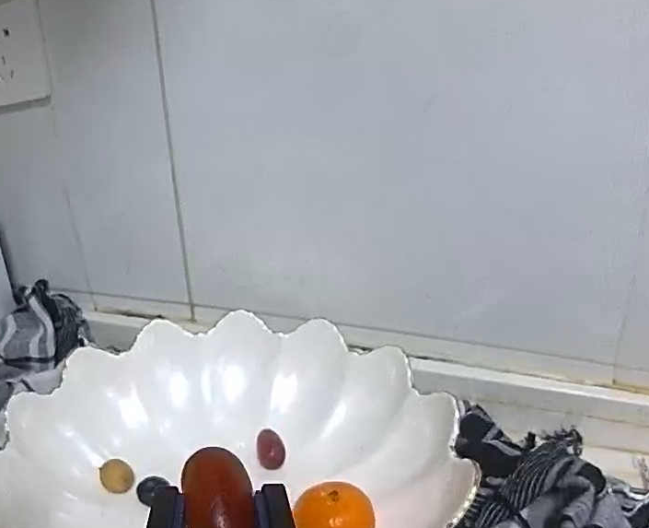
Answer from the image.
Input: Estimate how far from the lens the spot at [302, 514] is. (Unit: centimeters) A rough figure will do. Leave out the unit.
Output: 29
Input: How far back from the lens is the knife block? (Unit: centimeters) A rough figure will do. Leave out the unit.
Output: not in this picture
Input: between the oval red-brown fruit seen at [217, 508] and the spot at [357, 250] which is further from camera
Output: spot at [357, 250]
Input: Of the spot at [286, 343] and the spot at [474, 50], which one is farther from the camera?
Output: spot at [286, 343]
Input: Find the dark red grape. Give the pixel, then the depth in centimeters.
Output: [271, 448], 35 cm
